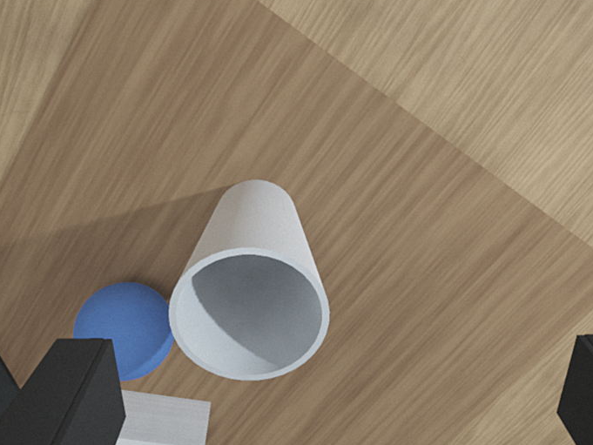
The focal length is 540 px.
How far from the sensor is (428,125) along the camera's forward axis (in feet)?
0.99

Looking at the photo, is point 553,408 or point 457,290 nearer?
point 457,290

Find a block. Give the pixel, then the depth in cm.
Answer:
[162, 427], 35.1 cm

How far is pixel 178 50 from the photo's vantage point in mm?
278

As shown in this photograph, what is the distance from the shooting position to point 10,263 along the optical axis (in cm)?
32.6

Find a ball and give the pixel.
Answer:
(128, 326)

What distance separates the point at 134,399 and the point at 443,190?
0.807ft

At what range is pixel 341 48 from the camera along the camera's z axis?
0.924ft

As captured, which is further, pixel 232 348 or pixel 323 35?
pixel 323 35

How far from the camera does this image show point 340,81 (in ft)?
0.94

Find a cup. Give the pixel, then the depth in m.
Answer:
(251, 293), 0.291 m

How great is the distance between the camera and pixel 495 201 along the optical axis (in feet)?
1.05

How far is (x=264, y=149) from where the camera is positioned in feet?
0.99

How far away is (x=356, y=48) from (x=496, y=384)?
255mm

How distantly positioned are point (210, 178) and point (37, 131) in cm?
9.6

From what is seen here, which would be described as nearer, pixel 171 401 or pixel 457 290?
pixel 457 290

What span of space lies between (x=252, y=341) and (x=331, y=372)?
0.13 m

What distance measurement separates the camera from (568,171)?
317 millimetres

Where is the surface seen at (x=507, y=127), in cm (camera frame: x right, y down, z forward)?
(11.9, -5.3, 30.4)

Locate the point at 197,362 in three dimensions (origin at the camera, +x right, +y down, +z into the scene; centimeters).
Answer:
(-4.4, 6.2, 23.7)
